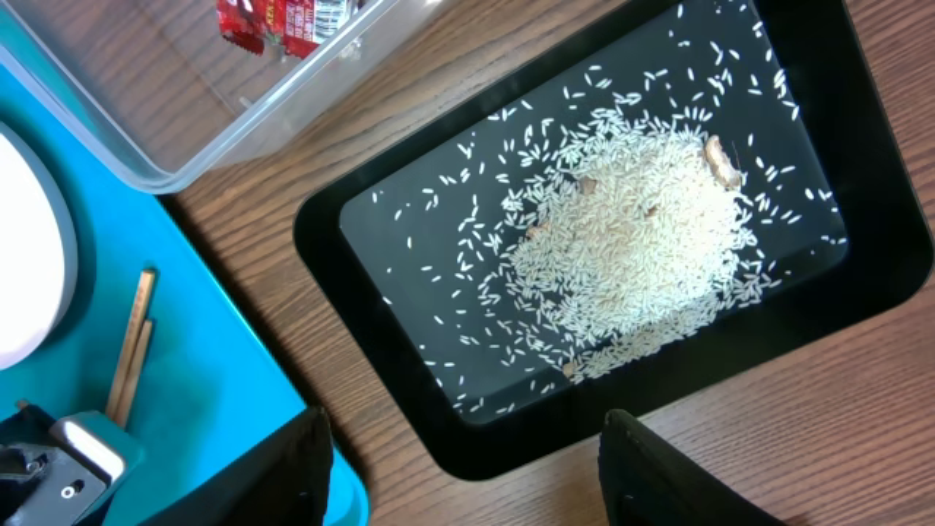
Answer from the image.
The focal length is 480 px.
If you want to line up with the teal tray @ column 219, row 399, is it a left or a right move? left
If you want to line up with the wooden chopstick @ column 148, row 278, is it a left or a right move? left
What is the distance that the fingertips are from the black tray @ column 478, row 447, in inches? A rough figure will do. approx. 8 in
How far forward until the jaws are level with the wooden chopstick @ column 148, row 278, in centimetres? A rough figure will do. approx. 19 cm
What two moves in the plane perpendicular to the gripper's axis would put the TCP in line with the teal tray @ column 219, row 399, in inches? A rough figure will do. left: 7 in; down: 6 in
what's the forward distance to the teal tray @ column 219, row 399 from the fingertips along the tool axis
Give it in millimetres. approx. 182 mm
